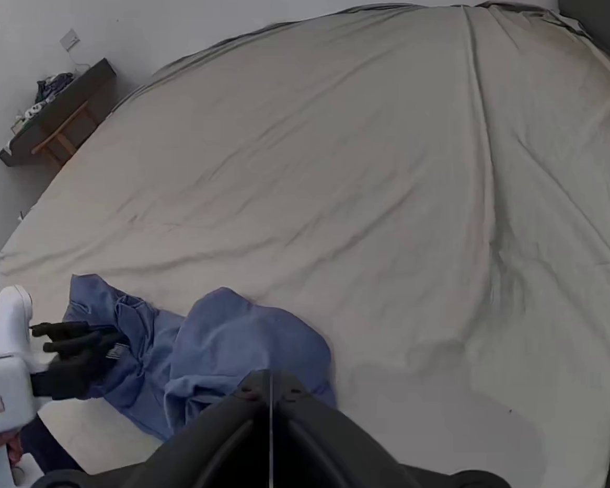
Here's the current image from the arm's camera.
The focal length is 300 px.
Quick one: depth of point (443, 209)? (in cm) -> 31 centimeters
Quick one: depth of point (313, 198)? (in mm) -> 379 millimeters
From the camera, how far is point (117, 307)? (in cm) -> 28 centimeters
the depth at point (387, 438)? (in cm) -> 20 centimeters
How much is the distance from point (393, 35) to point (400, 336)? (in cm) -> 81 centimeters
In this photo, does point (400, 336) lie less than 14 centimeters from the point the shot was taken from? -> Nope
